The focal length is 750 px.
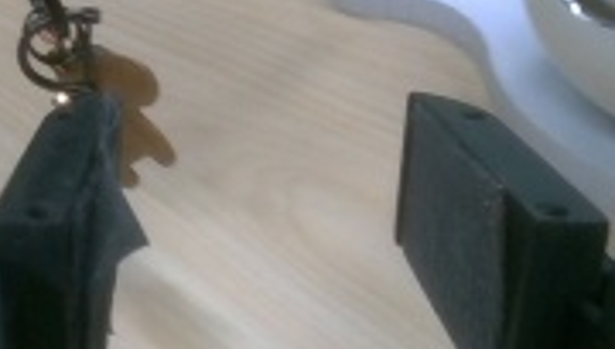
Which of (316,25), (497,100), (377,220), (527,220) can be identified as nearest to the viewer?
(527,220)

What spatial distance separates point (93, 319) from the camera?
3.18 inches

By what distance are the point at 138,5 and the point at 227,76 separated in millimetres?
85

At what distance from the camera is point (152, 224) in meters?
0.27

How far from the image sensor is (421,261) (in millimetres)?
104

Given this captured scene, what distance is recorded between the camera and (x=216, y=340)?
0.759 feet

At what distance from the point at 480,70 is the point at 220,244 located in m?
0.13

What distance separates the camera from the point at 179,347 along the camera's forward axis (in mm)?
230

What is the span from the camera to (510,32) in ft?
0.98

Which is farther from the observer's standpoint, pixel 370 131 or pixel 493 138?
pixel 370 131

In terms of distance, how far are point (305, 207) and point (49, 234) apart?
0.651 ft

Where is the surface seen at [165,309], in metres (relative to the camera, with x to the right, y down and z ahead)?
(-0.046, 0.043, 0.240)

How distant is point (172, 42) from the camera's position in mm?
344

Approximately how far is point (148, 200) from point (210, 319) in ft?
0.19

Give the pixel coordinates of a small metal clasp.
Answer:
(56, 42)

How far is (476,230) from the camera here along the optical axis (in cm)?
8.6

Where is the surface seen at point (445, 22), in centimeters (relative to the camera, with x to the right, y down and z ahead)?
(5.7, -6.5, 32.3)

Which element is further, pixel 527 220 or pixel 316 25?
pixel 316 25
